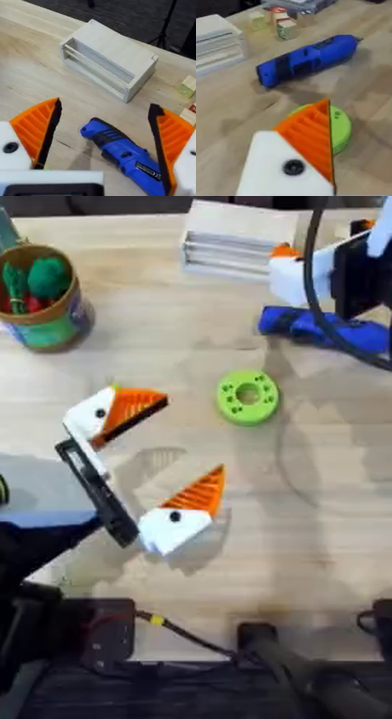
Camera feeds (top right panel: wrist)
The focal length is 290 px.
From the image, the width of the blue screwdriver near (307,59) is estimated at 4.7 centimetres.
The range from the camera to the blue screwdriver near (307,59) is 49.7 centimetres.
